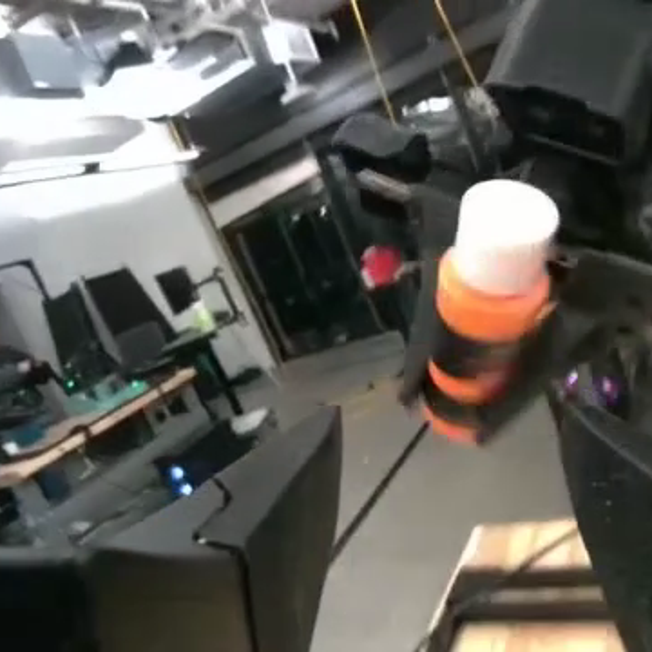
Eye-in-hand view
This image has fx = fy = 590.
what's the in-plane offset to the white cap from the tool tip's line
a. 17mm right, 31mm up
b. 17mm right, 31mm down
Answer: a
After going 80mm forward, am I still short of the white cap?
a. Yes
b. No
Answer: b
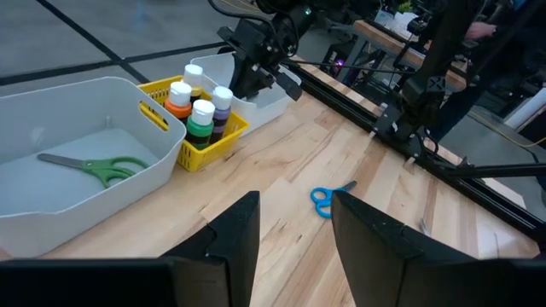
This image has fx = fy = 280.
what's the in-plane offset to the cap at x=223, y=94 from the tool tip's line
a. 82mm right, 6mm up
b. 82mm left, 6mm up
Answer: b
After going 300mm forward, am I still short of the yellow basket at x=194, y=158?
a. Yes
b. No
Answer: b
